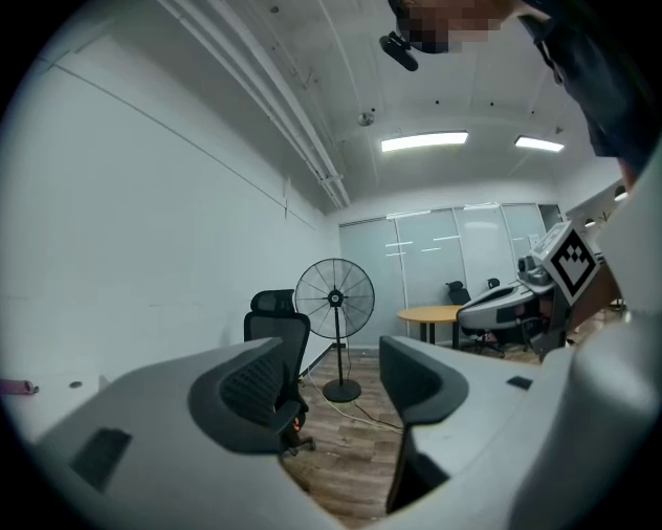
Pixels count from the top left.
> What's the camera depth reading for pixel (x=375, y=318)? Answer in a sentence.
The camera depth at pixel (x=375, y=318) is 8.5 ft.
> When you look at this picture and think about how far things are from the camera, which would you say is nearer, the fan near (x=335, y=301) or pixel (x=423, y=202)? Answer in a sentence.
In the depth comparison of the fan near (x=335, y=301) and pixel (x=423, y=202), the closer one is the fan near (x=335, y=301).
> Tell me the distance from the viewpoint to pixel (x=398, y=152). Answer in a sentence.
Looking through the camera, pixel (x=398, y=152) is about 8.6 ft away.
